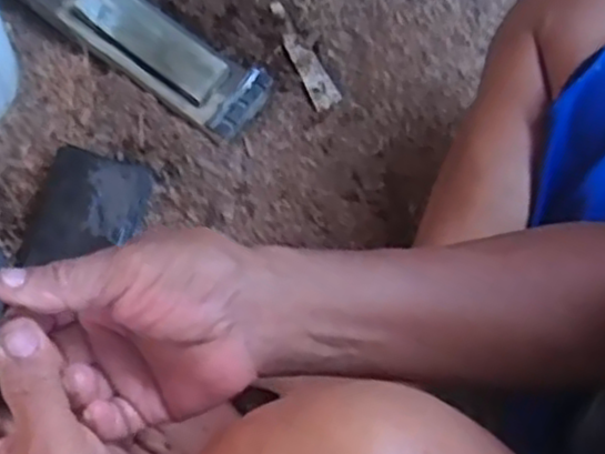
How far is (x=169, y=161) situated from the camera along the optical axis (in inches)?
30.73

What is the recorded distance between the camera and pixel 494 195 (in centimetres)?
62.2

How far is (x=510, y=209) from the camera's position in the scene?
2.032 feet

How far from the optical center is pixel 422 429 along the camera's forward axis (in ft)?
0.961

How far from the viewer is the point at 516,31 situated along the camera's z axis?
63.7 cm

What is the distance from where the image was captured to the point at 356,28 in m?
0.867

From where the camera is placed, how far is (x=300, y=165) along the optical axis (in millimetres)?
801

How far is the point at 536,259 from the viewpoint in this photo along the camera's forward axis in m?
0.411

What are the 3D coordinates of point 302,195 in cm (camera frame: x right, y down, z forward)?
(-0.2, -3.2, 78.1)

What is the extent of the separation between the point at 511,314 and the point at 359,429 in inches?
5.57

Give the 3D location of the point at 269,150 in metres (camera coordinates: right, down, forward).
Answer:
(-0.036, -0.079, 0.806)

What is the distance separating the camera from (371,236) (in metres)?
0.769

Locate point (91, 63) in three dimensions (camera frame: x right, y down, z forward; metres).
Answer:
(-0.227, -0.176, 0.829)

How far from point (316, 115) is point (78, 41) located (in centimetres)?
27.3

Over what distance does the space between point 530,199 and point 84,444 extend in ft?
1.306

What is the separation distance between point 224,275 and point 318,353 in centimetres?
6.2
